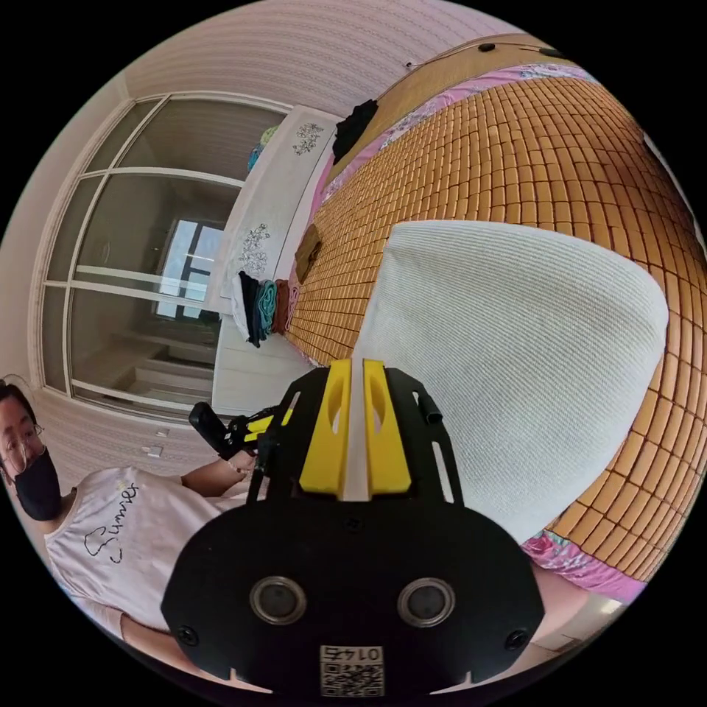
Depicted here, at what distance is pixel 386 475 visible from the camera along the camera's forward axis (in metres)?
0.06

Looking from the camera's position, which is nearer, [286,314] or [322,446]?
[322,446]

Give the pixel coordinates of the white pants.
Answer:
[515, 353]

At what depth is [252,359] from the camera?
149.9cm

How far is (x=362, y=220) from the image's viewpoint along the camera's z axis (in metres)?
0.54

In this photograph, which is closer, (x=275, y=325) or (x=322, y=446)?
(x=322, y=446)

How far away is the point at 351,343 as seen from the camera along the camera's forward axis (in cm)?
47.7

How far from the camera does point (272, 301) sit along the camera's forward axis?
0.94m

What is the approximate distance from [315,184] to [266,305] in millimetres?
1031

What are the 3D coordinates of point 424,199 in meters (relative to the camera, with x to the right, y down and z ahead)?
(0.141, -0.330, 0.334)

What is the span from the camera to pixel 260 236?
1152 mm

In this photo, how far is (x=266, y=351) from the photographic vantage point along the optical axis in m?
1.53

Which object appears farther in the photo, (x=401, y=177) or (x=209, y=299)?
(x=209, y=299)

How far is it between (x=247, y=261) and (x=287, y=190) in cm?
58.0

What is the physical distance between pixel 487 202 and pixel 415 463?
35.9cm

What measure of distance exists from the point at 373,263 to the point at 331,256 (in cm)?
30.6

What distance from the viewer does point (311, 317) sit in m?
0.74

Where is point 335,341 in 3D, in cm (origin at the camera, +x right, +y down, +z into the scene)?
(-5.4, -5.3, 55.5)
